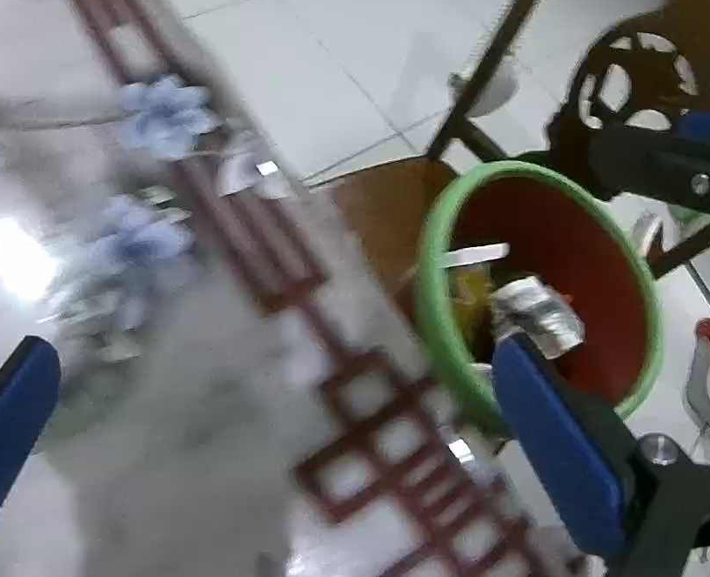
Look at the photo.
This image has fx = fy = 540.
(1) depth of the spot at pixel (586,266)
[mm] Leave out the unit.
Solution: 517
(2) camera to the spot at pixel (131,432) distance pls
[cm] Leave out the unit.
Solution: 23.6
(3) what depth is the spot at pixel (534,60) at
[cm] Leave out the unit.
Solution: 157.3
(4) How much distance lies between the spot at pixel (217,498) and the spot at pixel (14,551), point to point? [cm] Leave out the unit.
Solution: 10.6
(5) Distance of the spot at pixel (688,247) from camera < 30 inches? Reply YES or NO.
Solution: YES.
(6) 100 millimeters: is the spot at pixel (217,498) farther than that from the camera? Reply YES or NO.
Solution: YES.
